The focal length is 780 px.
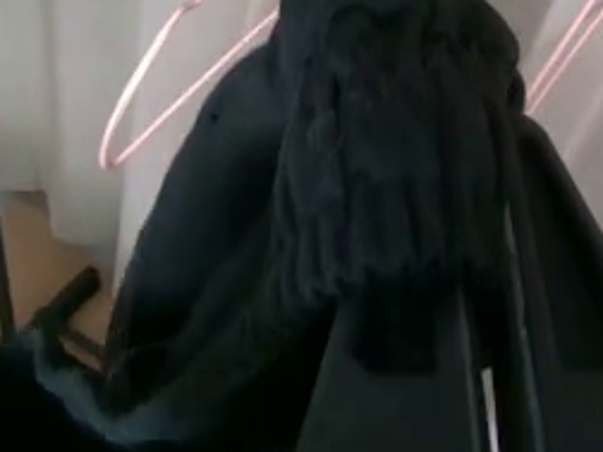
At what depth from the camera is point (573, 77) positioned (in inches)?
28.82

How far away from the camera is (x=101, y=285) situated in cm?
150.1

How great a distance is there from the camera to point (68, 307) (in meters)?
1.45

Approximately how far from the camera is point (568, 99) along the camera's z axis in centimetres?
75.3

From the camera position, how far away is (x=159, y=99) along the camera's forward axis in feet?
3.42

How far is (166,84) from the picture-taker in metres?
1.02

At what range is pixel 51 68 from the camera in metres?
1.17
